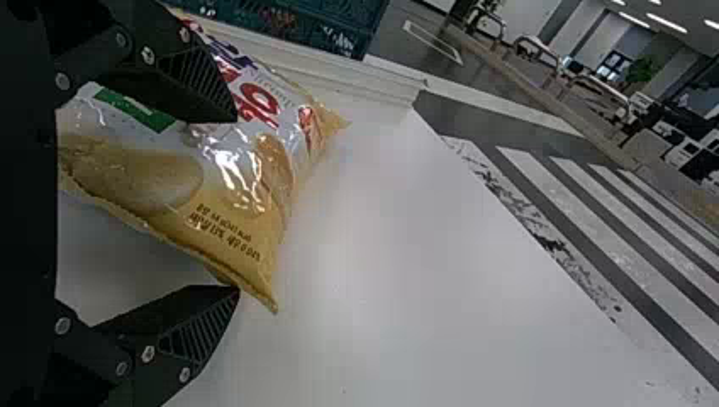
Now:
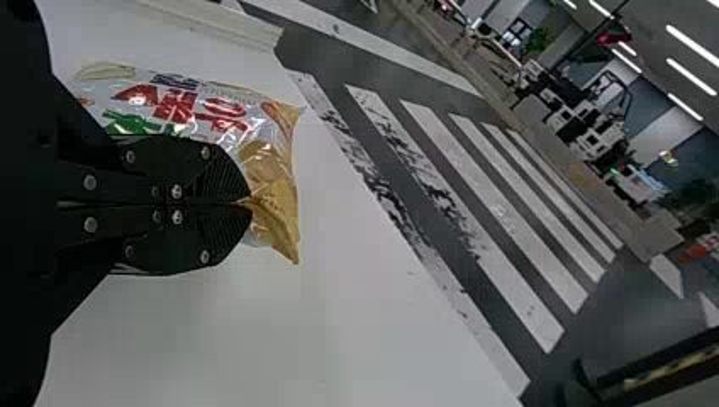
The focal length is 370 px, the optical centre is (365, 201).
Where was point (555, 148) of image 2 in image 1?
[683, 187]
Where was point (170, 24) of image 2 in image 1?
[318, 87]
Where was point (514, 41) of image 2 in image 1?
[611, 75]
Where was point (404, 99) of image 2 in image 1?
[500, 145]
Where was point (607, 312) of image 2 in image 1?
out of view
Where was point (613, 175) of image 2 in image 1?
out of view
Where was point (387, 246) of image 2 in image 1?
[603, 339]
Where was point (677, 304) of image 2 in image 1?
out of view
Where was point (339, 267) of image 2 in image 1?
[563, 375]
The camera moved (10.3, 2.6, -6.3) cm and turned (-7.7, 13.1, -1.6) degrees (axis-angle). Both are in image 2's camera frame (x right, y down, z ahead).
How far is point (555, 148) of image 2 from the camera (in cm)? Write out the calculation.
Same point in image 1: (683, 187)
Lens distortion: small
Without the rotation = (683, 187) rotated by (7.7, -13.1, 1.6) degrees = (562, 149)
Disparity in x = 562 - 555 = 7 px, too small to triangulate
Depth by eye: about 655.5 cm
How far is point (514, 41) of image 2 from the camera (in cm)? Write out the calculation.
Same point in image 1: (611, 75)
Lens distortion: small
Without the rotation = (611, 75) rotated by (7.7, -13.1, 1.6) degrees = (516, 41)
Disparity in x = 516 - 514 = 2 px, too small to triangulate
Depth by eye: about 1138.0 cm
